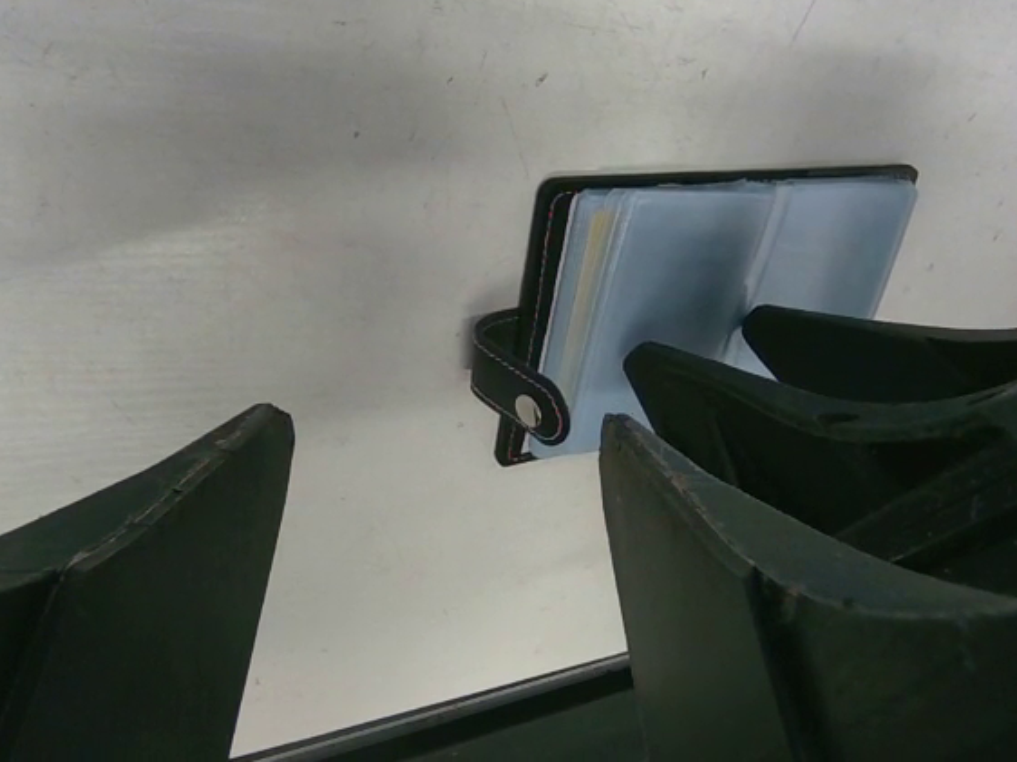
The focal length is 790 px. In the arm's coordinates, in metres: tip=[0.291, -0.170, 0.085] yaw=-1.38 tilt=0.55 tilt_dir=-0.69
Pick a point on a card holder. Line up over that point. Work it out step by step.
Card holder: at (661, 250)
Spot straight below the gripper: (327, 264)
Gap right in the image ≈ 0.102 m
Gap up in the image ≈ -0.011 m
Image right, in the arm's axes = (cos(yaw), sin(yaw)) = (cos(-1.38), sin(-1.38)) = (0.190, -0.982)
Image up, in the arm's axes = (-sin(yaw), cos(yaw)) = (0.982, 0.190)
Move = gap right · image right + gap up · image up = 0.102 · (0.190, -0.982) + (-0.011) · (0.982, 0.190) = (0.009, -0.102) m
New position = tip + move = (0.291, -0.170) + (0.009, -0.102) = (0.300, -0.272) m
Length of the move = √(0.009² + (-0.102)²) = 0.102 m
Lined up before the move (within 0.02 m)? 0.102 ≥ 0.02, so no
